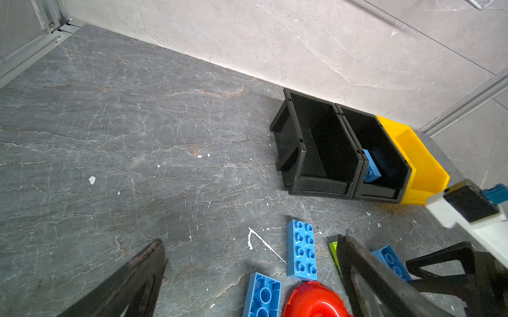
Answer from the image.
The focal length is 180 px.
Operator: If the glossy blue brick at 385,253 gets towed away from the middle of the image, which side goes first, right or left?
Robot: Right
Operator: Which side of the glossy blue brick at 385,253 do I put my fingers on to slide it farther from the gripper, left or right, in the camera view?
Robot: Left
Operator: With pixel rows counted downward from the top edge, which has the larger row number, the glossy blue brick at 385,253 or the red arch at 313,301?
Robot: The red arch
